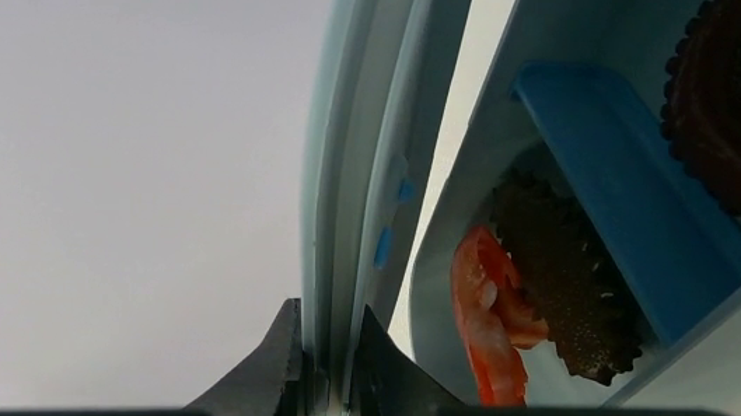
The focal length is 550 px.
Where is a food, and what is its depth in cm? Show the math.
Position in the image: (495, 318)
Opposite edges: (471, 232), (523, 394)
Apparent size = √((523 - 471)² + (394 - 232)²) = 170 px
Actual size ≈ 5.9 cm
Distance from the camera = focal length · actual size / apparent size = 550 · 5.9 / 170 = 19.1 cm
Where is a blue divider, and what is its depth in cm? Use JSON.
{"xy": [682, 255], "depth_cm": 12.6}
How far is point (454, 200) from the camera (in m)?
0.20
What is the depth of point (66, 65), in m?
0.34
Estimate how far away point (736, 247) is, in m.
0.12
